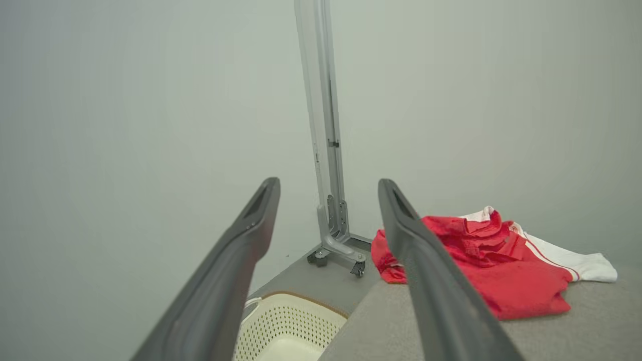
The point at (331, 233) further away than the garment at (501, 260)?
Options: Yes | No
Yes
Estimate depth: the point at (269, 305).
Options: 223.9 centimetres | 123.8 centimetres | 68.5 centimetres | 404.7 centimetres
68.5 centimetres
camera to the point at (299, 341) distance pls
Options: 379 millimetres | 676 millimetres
676 millimetres
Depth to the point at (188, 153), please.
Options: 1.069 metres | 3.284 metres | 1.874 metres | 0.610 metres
0.610 metres
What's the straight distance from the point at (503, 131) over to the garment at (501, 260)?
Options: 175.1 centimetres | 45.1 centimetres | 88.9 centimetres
45.1 centimetres
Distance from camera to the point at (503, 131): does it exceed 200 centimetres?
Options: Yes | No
No
